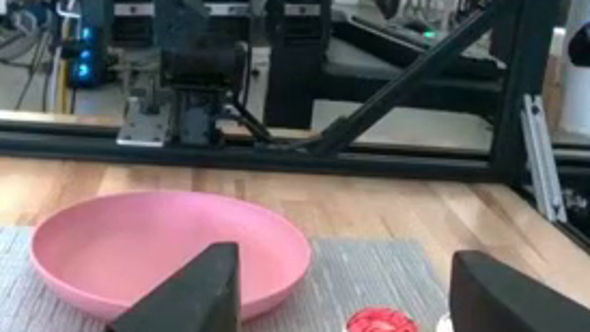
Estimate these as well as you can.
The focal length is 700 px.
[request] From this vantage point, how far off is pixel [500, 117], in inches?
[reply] It's 30.3in away.
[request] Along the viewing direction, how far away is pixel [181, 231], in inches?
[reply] 20.9in from the camera.
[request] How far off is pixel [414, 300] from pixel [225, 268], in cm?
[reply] roughly 40.6cm
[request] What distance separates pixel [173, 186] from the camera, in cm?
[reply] Roughly 65.6cm.
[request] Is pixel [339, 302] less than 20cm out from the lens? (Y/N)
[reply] N
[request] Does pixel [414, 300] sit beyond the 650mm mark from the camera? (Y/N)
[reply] N
